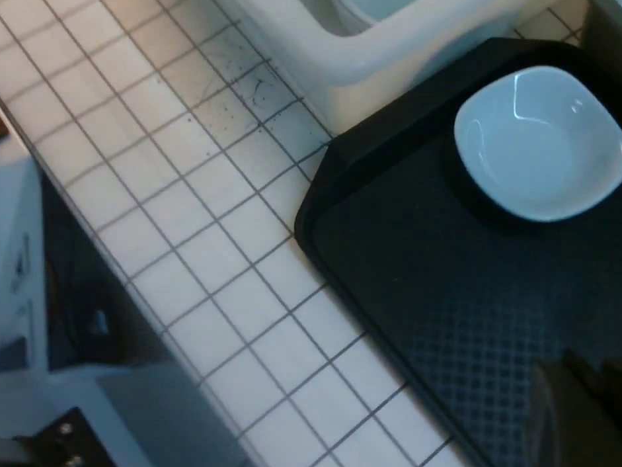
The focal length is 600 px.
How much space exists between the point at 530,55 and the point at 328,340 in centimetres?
28.5

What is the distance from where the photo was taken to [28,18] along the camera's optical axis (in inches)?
21.67

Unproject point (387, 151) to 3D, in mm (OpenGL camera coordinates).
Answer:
(60, 64, -469)

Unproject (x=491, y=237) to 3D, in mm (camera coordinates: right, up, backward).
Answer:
(141, -3, -461)

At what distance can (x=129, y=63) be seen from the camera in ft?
1.75

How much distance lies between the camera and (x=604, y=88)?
483 millimetres

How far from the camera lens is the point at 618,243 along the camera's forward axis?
17.88 inches

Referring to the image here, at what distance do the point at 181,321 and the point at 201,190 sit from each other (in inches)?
4.20

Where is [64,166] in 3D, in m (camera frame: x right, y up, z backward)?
(-0.200, 0.055, -0.505)

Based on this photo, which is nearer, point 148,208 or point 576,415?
point 576,415

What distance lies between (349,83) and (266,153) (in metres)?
0.15

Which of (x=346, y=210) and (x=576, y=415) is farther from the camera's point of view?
(x=346, y=210)

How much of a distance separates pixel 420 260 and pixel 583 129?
171mm

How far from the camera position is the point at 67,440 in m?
0.43

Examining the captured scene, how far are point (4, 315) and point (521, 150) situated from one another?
457 mm

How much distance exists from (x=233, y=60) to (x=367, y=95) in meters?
0.15

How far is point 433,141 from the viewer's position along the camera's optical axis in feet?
1.61

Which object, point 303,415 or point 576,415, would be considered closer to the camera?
point 576,415

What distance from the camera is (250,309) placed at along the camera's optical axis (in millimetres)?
459

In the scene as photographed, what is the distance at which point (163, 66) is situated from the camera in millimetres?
531

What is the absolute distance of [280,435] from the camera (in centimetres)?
42.8
